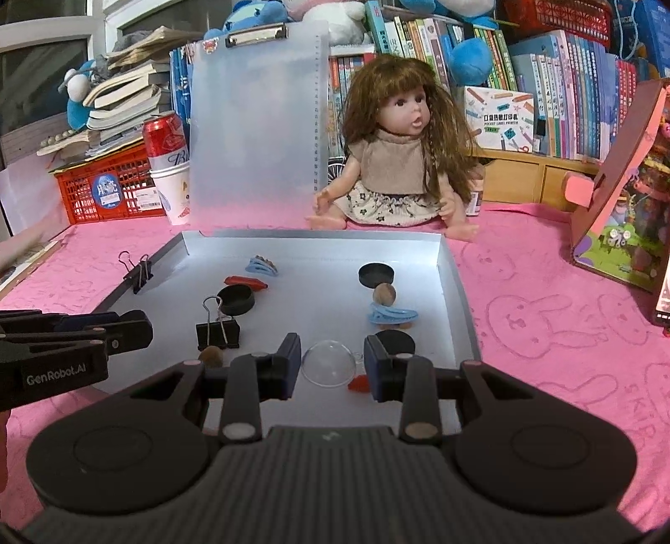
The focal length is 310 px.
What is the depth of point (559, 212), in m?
0.38
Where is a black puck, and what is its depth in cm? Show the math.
Position in the image: (373, 274)
Opposite edges: (359, 275), (394, 275)
Span in the image = 394 − 359 = 35 px
Physical span ≈ 3.3 cm
Depth = focal length × physical span / span in the image = 310 × 3.3 / 35 = 29.2 cm
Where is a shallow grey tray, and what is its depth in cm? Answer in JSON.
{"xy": [317, 299], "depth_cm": 27.1}
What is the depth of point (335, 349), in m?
0.22
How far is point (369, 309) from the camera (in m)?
0.26
